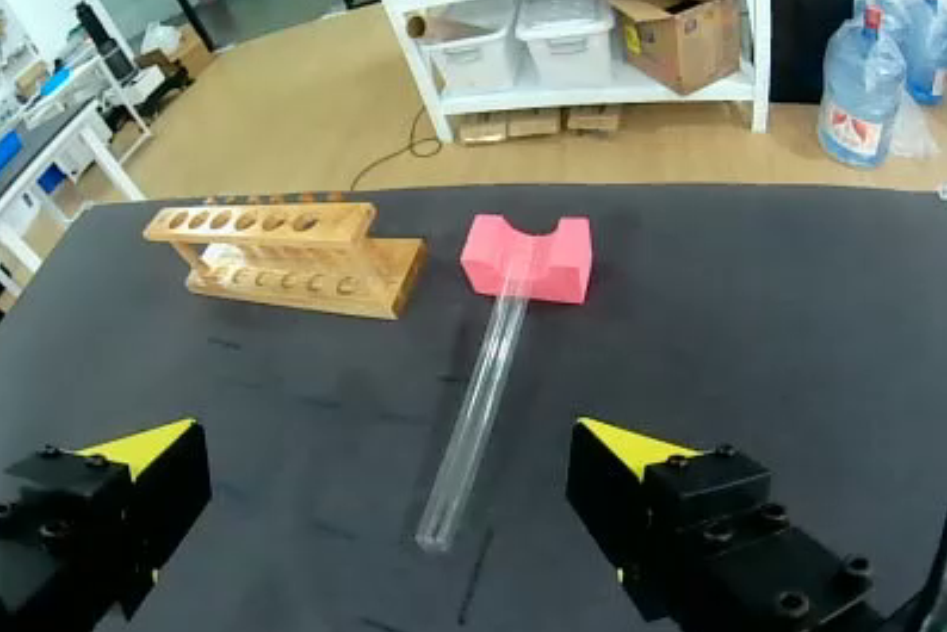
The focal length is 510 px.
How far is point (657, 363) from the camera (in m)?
0.270
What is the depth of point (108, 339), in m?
0.481
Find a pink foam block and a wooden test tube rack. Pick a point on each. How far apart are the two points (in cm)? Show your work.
Pink foam block: at (556, 277), depth ≈ 30.8 cm
Wooden test tube rack: at (263, 261), depth ≈ 44.8 cm
Offset across the image ≈ 22.4 cm
Depth offset = 44.8 − 30.8 = 14.0 cm
Straight-line distance = √(offset across the image² + depth offset²) = √(22.4² + 14.0²) = 26.4 cm
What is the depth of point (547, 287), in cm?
32.0
